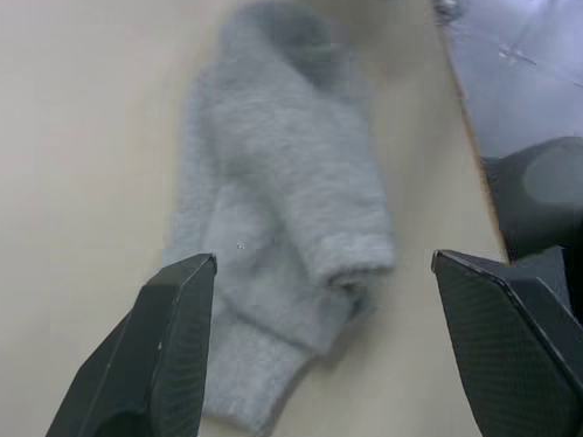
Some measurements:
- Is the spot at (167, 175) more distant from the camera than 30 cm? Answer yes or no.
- no
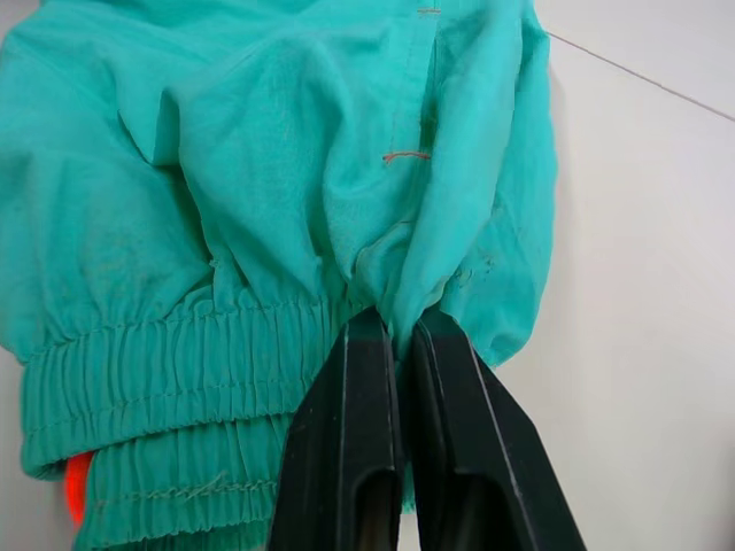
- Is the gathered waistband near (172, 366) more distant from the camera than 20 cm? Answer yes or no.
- no
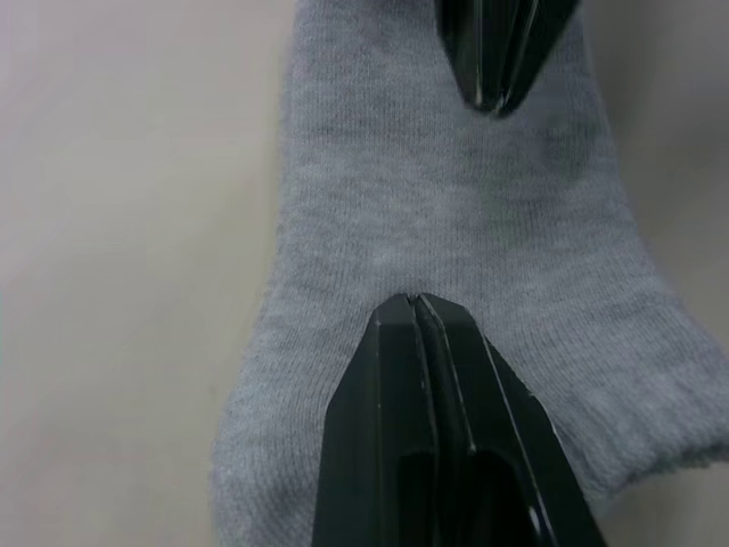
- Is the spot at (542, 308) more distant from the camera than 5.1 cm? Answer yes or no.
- yes
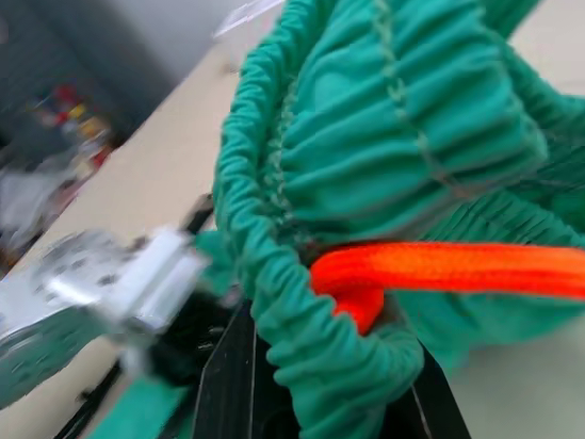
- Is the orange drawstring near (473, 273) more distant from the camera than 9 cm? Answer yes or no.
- no
